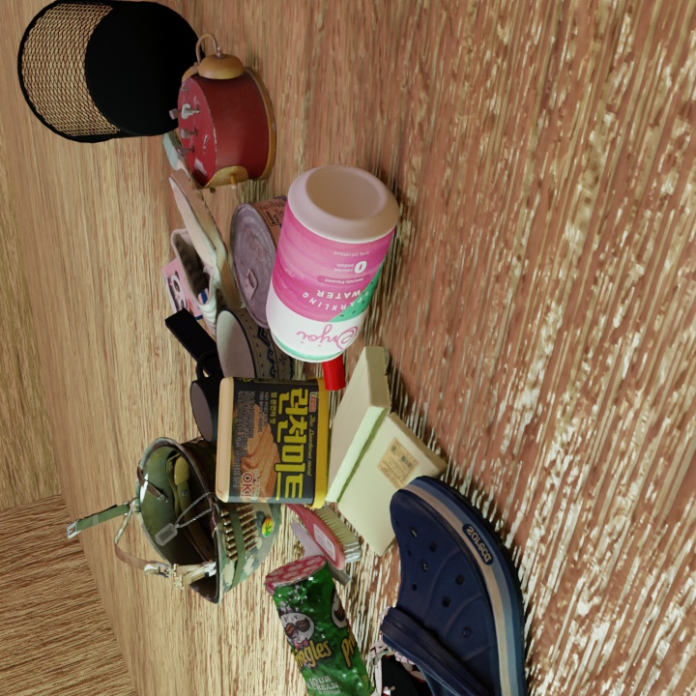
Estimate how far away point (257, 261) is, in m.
0.889
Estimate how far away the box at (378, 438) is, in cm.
81.5
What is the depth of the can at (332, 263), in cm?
74.6
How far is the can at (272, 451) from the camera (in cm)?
90.1
